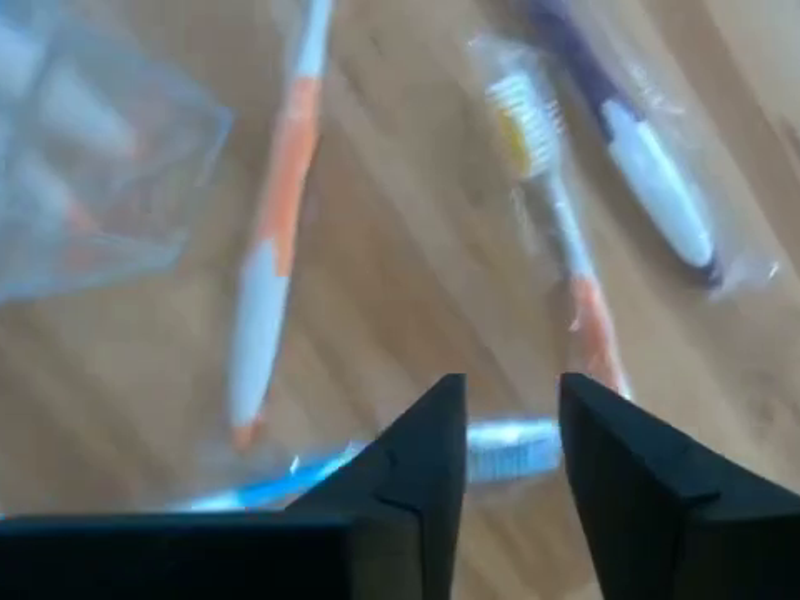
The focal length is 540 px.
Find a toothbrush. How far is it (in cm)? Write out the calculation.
Position in the image: (667, 194)
Endpoints: (609, 149), (649, 122)
Size in pixels = sqrt((649 - 609)^2 + (149 - 122)^2) = 48 px
Actual size: about 1.5 cm
Distance = focal length * actual size / size in pixels = 540 * 1.5 / 48 = 16.9 cm
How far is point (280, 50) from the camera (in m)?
0.162
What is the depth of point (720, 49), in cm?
17.0
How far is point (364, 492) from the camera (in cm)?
6.1
